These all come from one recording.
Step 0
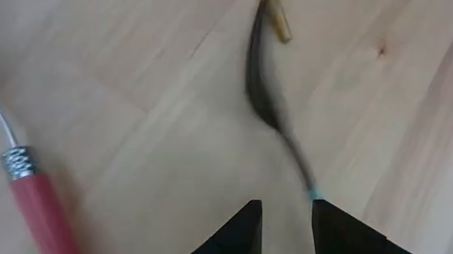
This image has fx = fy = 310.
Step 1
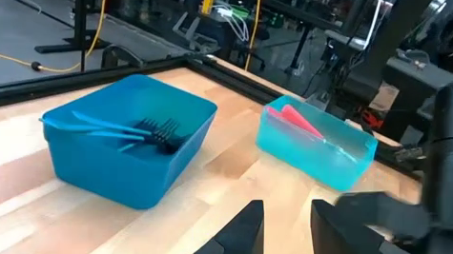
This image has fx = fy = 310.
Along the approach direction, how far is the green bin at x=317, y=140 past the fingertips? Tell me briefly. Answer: Roughly 34.9 centimetres ahead of the tips.
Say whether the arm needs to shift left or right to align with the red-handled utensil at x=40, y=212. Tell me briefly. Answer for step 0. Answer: Left, as far as I can tell.
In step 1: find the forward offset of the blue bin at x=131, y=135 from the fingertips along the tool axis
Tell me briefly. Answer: Around 25.3 centimetres forward.
